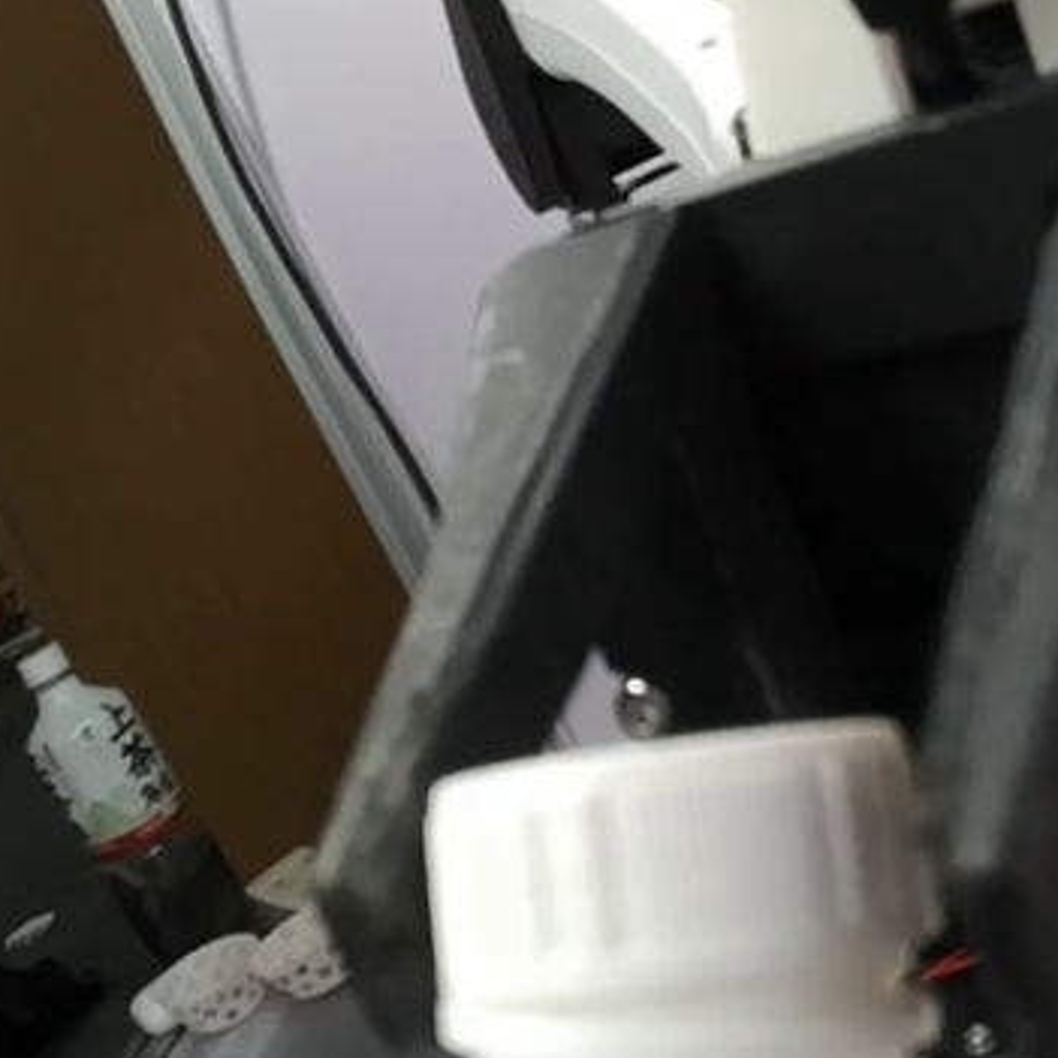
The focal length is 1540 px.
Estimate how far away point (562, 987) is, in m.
0.075
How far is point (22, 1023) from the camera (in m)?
2.897
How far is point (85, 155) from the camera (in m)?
1.451
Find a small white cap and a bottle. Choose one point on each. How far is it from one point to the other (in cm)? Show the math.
Small white cap: at (46, 664), depth ≈ 91.8 cm
Bottle: at (673, 923), depth ≈ 7.5 cm
Difference across the image ≈ 40.6 cm
Depth difference = 91.8 - 7.5 = 84.3 cm
Distance = √(difference across the image² + depth difference²) = √(40.6² + 84.3²) = 93.6 cm
